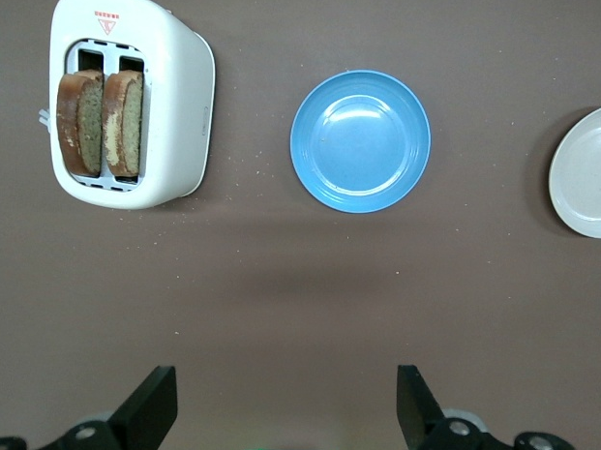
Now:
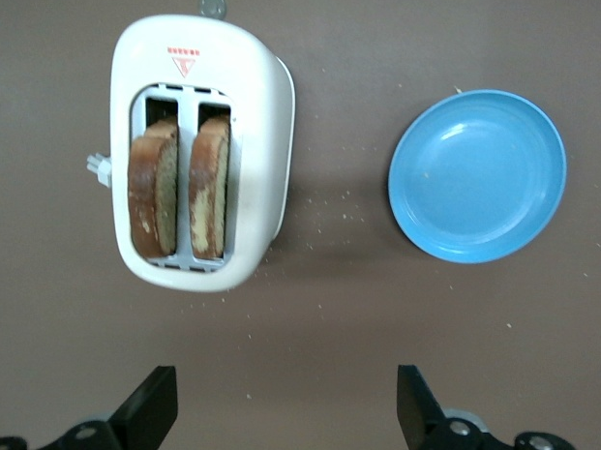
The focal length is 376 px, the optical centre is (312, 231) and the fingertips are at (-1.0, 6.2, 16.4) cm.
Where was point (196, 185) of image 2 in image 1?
[108, 110]
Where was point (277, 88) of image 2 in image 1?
[183, 50]
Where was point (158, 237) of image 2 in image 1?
[80, 153]
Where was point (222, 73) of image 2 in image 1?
[136, 33]
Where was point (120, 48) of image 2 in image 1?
[58, 10]
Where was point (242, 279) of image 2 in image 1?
[153, 198]
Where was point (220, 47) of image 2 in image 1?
[136, 14]
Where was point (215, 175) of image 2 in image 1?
[123, 104]
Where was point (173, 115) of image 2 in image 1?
[101, 66]
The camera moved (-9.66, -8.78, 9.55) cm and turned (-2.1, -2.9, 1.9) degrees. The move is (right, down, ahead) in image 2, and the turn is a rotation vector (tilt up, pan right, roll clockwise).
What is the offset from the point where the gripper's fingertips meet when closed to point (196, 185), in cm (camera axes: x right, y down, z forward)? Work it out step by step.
Match in image 1: (108, 110)
Lens distortion: small
With the camera's turn undone = (108, 110) rotated by (2.1, 2.9, -1.9) degrees = (126, 104)
Disparity in y = 104 - 185 = -81 px
Pixels from centre = 104 - 231 = -127 px
Depth = (focal length * move down - pixels from centre * move ahead) / disparity = (376 * (-8.78) - (-127) * 9.55) / (-81) = (-3301.28 - (-1212.85)) / (-81) = -2088.43 / (-81) = 25.8 cm
Right of the camera = (x - centre x) * depth / focal length = (196 - 312) * 25.8 / 376 = -8.0 cm
Down from the camera = (y - centre y) * depth / focal length = (185 - 231) * 25.8 / 376 = -3.2 cm
From the fingertips = (right, down, depth) - fingertips = (-8.0, -3.2, 25.8) - (-1.0, 6.2, 16.4) = (-7.0, -9.4, 9.4) cm
Would closing now pinch that exact spot? no
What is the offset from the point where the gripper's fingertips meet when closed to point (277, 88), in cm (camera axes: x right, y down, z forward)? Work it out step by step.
Match in image 1: (183, 50)
Lens distortion: small
With the camera's turn undone = (183, 50) rotated by (2.1, 2.9, -1.9) degrees = (196, 40)
Disparity in x = 196 - 277 = -81 px
Pixels from centre = 196 - 312 = -116 px
Depth = (focal length * move right - pixels from centre * move ahead) / disparity = (376 * (-9.66) - (-116) * 9.55) / (-81) = (-3632.16 - (-1107.8)) / (-81) = -2524.36 / (-81) = 31.2 cm
Right of the camera = (x - centre x) * depth / focal length = (277 - 312) * 31.2 / 376 = -2.9 cm
Down from the camera = (y - centre y) * depth / focal length = (88 - 231) * 31.2 / 376 = -11.9 cm
From the fingertips = (right, down, depth) - fingertips = (-2.9, -11.9, 31.2) - (-1.0, 6.2, 16.4) = (-1.9, -18.1, 14.8) cm
Would closing now pinch that exact spot? no
